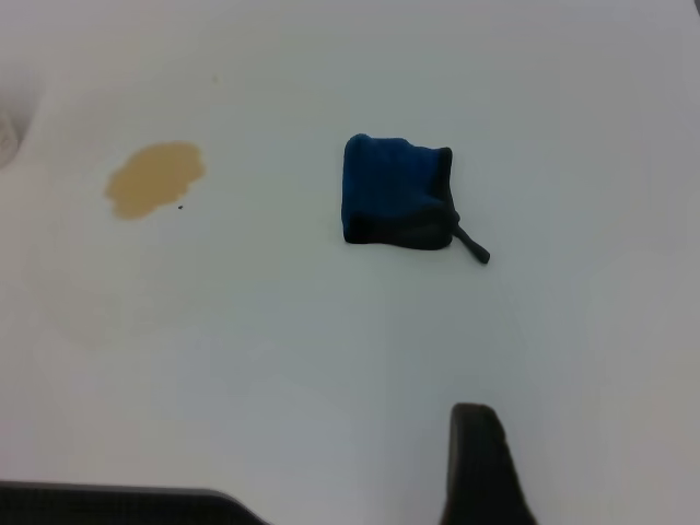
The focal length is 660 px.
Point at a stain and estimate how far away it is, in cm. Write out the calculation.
Location: (156, 175)
Edge pixels: (110, 198), (200, 155)
Apparent size = √((200 − 110)² + (198 − 155)²) = 100 px
True size ≈ 9.1 cm
Depth = focal length × true size / apparent size = 660 × 9.1 / 100 = 60.1 cm
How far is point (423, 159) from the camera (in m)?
0.601
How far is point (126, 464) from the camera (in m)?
0.474
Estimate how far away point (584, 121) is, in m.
0.640
